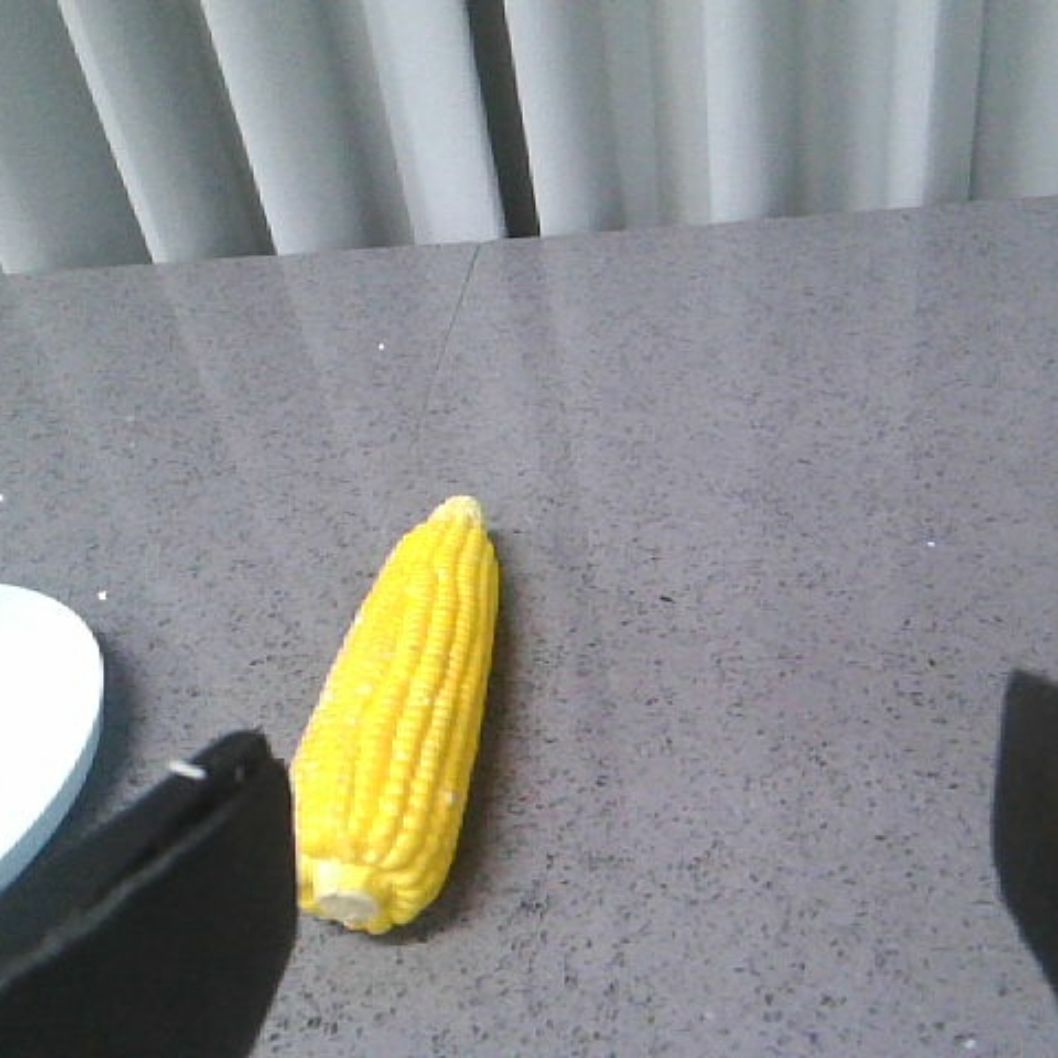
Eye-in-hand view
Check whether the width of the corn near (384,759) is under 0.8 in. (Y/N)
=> N
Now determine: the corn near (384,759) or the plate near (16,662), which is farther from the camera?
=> It's the plate.
